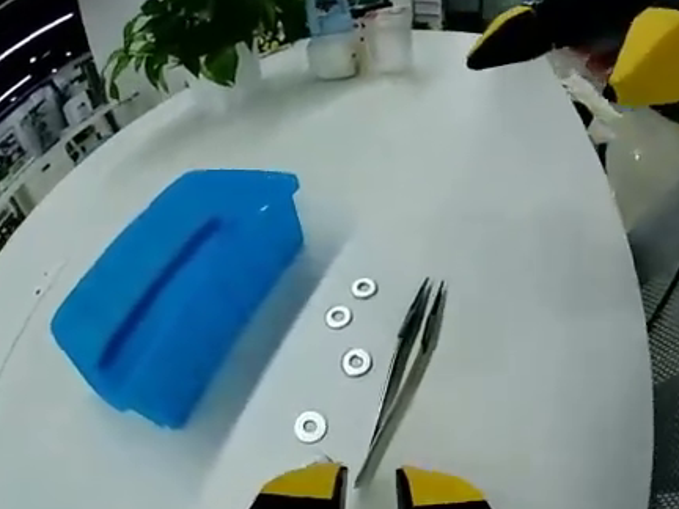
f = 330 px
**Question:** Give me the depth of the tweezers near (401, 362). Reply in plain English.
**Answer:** From the viewpoint of this photo, the tweezers near (401, 362) is 16.3 centimeters away.

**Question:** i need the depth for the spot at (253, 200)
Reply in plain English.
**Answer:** The estimated depth of the spot at (253, 200) from the camera is 24.3 centimeters.

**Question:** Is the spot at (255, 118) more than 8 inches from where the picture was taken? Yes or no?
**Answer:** Yes.

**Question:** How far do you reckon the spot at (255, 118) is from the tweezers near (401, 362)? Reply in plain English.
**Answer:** The distance from the spot at (255, 118) to the tweezers near (401, 362) is 44.8 centimeters.

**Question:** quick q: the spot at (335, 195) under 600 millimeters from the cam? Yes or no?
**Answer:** Yes.

